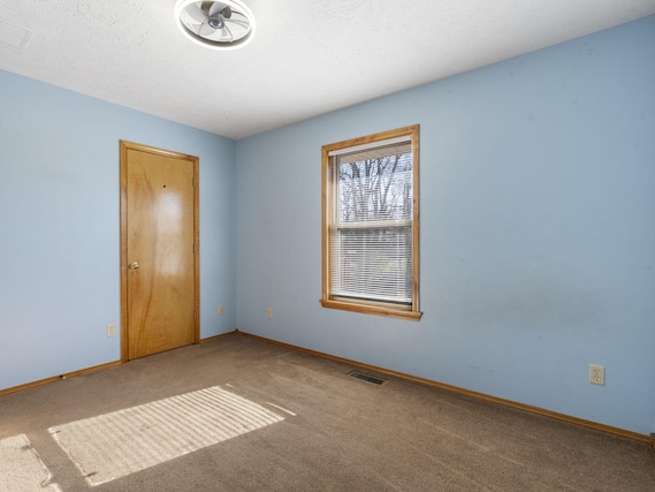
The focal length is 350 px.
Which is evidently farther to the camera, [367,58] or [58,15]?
[367,58]

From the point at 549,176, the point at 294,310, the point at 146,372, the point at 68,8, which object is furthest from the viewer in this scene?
the point at 294,310

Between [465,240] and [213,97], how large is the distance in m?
2.63

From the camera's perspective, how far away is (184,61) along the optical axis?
2.59 metres

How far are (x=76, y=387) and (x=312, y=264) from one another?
2.42m

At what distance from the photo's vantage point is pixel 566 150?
243cm

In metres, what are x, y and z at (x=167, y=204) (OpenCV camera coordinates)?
(-1.84, -0.47, 3.87)

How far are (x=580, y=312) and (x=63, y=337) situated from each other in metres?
4.16

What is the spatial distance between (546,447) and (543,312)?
858 mm

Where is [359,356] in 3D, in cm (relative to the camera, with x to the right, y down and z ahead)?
(31, 110, 346)

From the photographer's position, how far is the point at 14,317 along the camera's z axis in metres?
2.74

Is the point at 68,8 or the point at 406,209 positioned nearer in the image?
the point at 68,8

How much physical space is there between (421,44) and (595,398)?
263 centimetres

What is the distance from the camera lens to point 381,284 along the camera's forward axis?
134 inches

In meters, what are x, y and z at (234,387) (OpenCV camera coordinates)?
(-0.80, 1.21, 2.91)

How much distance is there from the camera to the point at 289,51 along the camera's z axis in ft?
8.15

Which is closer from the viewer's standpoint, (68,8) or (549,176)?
(68,8)

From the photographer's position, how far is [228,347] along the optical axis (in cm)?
403

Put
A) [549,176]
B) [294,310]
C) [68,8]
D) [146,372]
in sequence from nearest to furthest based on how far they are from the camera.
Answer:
1. [68,8]
2. [549,176]
3. [146,372]
4. [294,310]

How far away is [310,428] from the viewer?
228cm

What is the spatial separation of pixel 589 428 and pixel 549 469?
0.68m

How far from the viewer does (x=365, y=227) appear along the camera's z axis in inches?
137

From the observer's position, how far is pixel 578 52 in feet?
7.88
